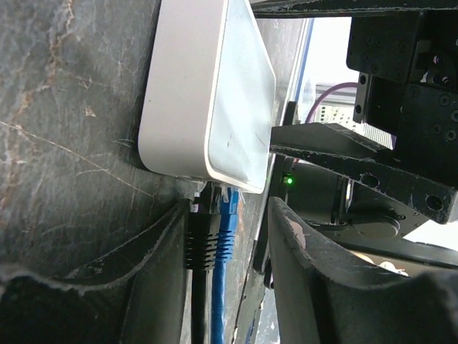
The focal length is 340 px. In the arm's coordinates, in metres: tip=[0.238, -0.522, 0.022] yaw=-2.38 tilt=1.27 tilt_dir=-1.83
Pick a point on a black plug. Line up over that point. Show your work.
Black plug: pixel (200, 239)
Spot straight below the gripper: (227, 200)
Error right in the image ≈ -0.022 m
Error up in the image ≈ -0.008 m
Image right, in the arm's axes = (cos(yaw), sin(yaw)) = (cos(-2.38), sin(-2.38)) = (-0.724, -0.690)
Image up, in the arm's axes = (-sin(yaw), cos(yaw)) = (0.690, -0.724)
Move = error right × image right + error up × image up = -0.022 × (-0.724, -0.690) + (-0.008) × (0.690, -0.724) = (0.010, 0.021) m
Goal = tip + move = (0.238, -0.522) + (0.010, 0.021) = (0.248, -0.501) m
Distance to move = √(0.010² + 0.021²) = 0.023 m
Lined up before moving (within 0.02 m)? 0.023 ≥ 0.02, so no
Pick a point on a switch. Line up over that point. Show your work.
Switch: pixel (208, 88)
Spot straight below the gripper: (227, 200)
Error right in the image ≈ -0.030 m
Error up in the image ≈ 0.054 m
Image right, in the arm's axes = (cos(yaw), sin(yaw)) = (cos(-2.38), sin(-2.38)) = (-0.724, -0.690)
Image up, in the arm's axes = (-sin(yaw), cos(yaw)) = (0.690, -0.724)
Move = error right × image right + error up × image up = -0.030 × (-0.724, -0.690) + 0.054 × (0.690, -0.724) = (0.059, -0.018) m
Goal = tip + move = (0.238, -0.522) + (0.059, -0.018) = (0.297, -0.540) m
Distance to move = √(0.059² + (-0.018)²) = 0.062 m
Lined up before moving (within 0.02 m)? 0.062 ≥ 0.02, so no
